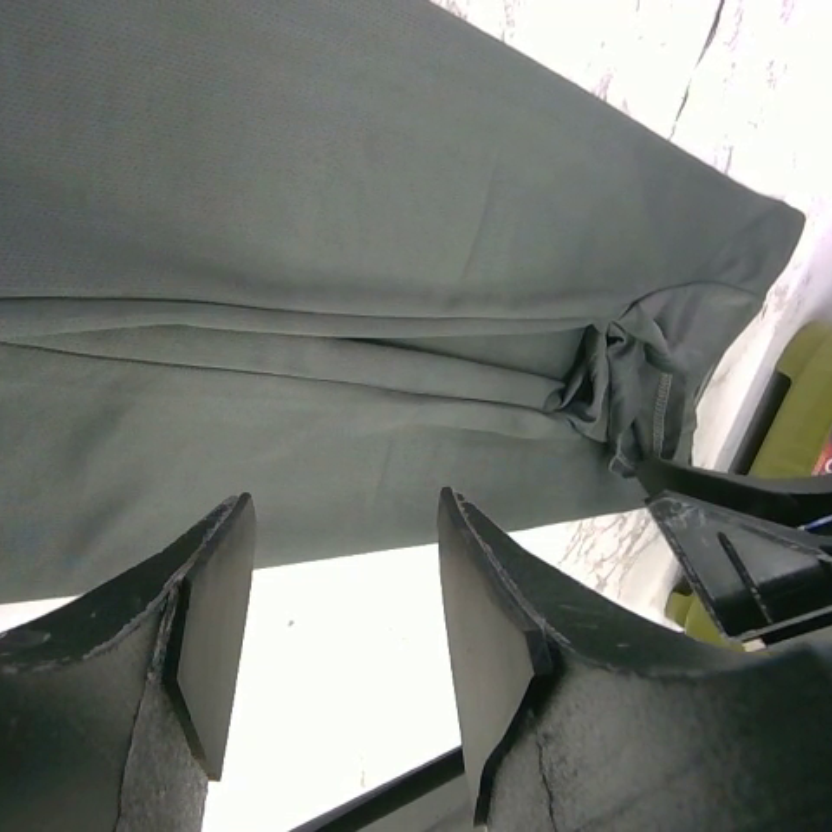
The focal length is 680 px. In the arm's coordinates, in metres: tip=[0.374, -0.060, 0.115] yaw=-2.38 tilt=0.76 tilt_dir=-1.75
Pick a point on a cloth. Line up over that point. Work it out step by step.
Cloth: pixel (137, 260)
Going straight down, the gripper lands at: (157, 367)
Offset right in the image ~ -0.001 m
Offset up in the image ~ 0.035 m
Image right, in the arm's axes = (cos(yaw), sin(yaw)) = (cos(-2.38), sin(-2.38)) = (-0.724, -0.690)
Image up, in the arm's axes = (-sin(yaw), cos(yaw)) = (0.690, -0.724)
Move = offset right * image right + offset up * image up = -0.001 * (-0.724, -0.690) + 0.035 * (0.690, -0.724) = (0.025, -0.025) m
New position = tip + move = (0.374, -0.060) + (0.025, -0.025) = (0.399, -0.085) m
Distance to move = sqrt(0.025**2 + (-0.025)**2) = 0.035 m
Lined up before the move (within 0.02 m)? 0.035 >= 0.02, so no
